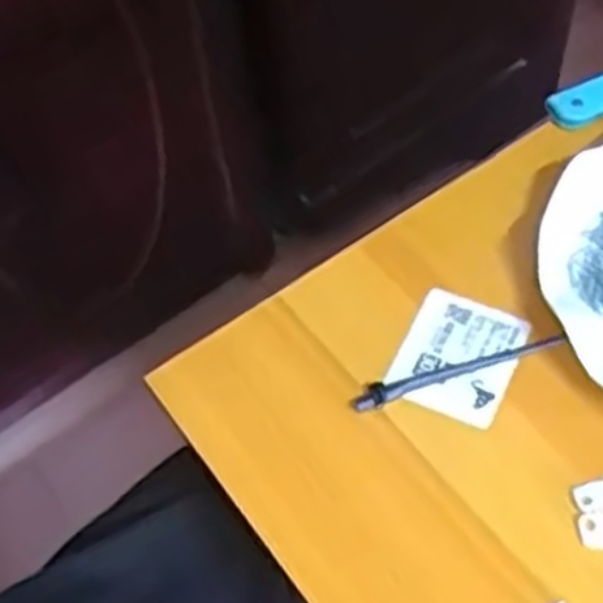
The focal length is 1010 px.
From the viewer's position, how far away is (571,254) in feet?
1.491

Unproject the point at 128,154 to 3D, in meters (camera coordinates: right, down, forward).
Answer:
(-0.146, -0.125, 0.841)

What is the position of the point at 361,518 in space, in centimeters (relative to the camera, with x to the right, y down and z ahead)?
(2.4, 8.7, 40.7)

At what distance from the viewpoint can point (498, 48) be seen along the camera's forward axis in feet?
3.276

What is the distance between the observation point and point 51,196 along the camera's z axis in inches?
32.53

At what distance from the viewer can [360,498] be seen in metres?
0.414

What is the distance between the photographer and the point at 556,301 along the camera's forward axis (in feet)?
1.463

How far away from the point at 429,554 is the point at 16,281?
55.3 centimetres

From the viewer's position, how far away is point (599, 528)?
403 millimetres

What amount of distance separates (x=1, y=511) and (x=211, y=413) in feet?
2.087

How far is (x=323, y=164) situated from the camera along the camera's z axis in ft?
3.250

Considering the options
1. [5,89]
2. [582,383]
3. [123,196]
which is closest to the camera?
[582,383]

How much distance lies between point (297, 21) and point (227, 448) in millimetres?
583

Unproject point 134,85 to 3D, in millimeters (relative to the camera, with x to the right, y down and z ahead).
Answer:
(-136, -177, 812)

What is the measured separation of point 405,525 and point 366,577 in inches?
1.05

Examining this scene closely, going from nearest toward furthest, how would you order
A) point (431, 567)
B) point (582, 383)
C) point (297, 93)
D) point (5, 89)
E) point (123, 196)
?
point (431, 567)
point (582, 383)
point (5, 89)
point (123, 196)
point (297, 93)

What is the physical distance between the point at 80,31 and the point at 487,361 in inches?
17.84

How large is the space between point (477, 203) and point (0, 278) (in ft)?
1.598

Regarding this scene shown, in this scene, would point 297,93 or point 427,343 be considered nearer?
point 427,343

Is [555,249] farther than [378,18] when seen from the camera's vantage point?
No

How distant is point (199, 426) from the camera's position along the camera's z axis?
1.427 ft

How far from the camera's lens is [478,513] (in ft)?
1.352

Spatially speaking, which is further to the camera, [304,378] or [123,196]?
[123,196]
